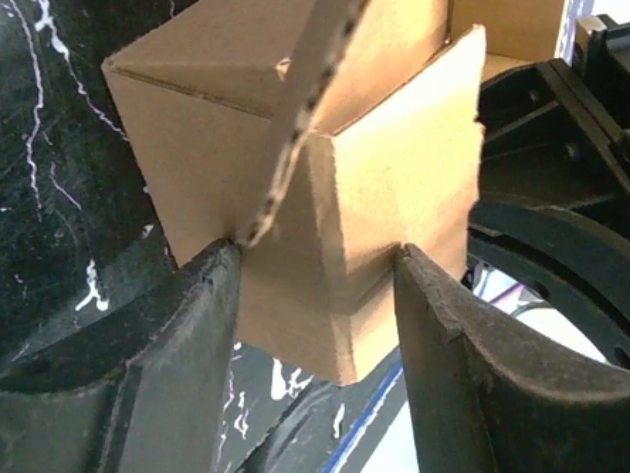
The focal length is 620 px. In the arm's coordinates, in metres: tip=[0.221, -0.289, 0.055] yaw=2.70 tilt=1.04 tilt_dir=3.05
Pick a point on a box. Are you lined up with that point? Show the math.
Box: pixel (295, 94)
Going straight down, the gripper lands at: (314, 252)
Error right in the image: about -0.015 m
Error up in the image: about 0.049 m
Image right, in the arm's axes = (cos(yaw), sin(yaw)) = (cos(2.70), sin(2.70)) = (-0.904, 0.427)
Image up, in the arm's axes = (-sin(yaw), cos(yaw)) = (-0.427, -0.904)
Move = error right * image right + error up * image up = -0.015 * (-0.904, 0.427) + 0.049 * (-0.427, -0.904) = (-0.007, -0.051) m
Goal = tip + move = (0.221, -0.289) + (-0.007, -0.051) = (0.214, -0.340) m
Length of the move = sqrt((-0.007)^2 + (-0.051)^2) = 0.051 m
Lined up (within 0.02 m)? 0.051 >= 0.02, so no
